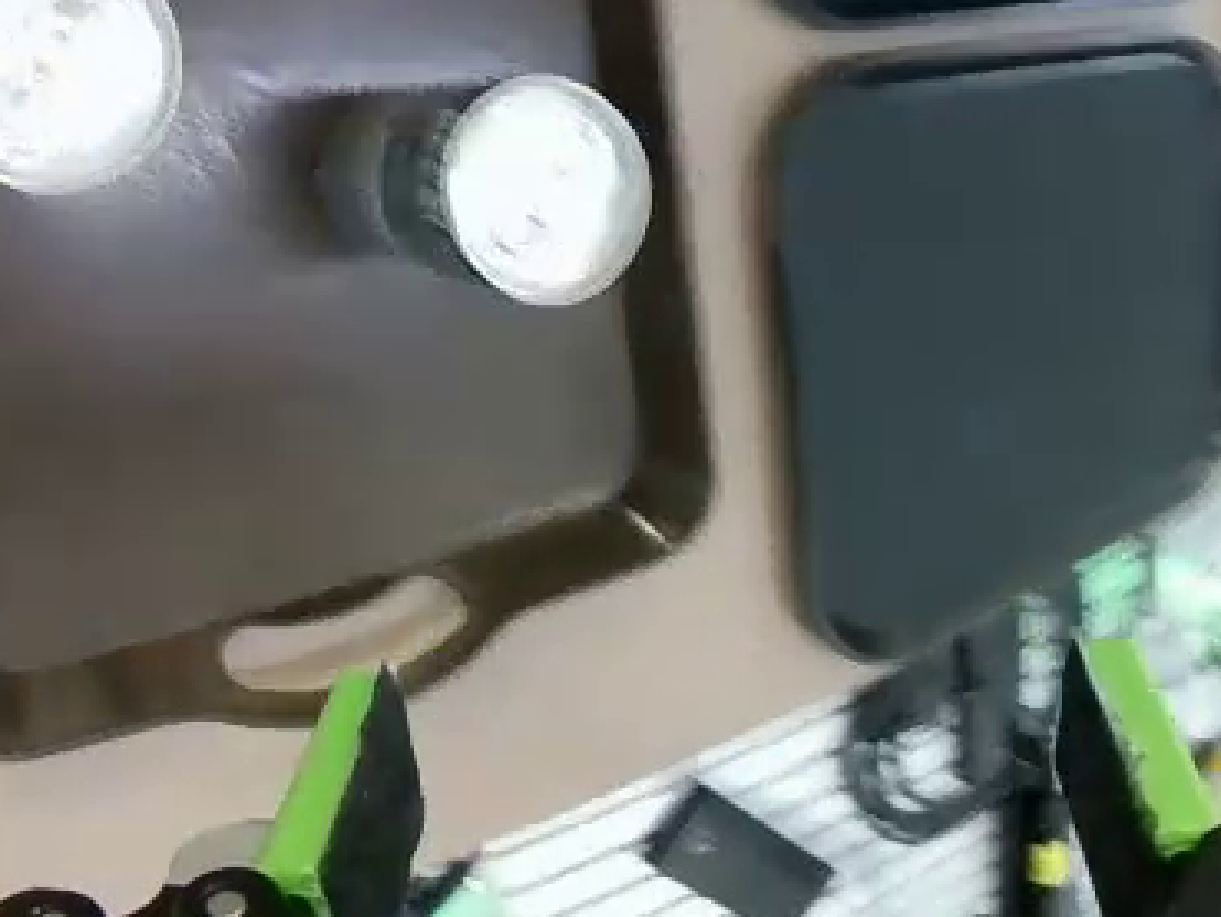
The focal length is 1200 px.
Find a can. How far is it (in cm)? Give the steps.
Position in the image: (507, 187)
Edge pixels: (455, 272), (525, 79)
Apparent size = √((525 - 455)² + (272 - 79)²) = 205 px
Physical size ≈ 4.7 cm
Depth = focal length × physical size / apparent size = 1200 × 4.7 / 205 = 27.5 cm
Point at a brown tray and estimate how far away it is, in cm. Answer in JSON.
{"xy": [150, 425], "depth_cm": 35.1}
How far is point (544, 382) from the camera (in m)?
0.42
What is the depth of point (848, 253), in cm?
49.3
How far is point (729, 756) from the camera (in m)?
0.70
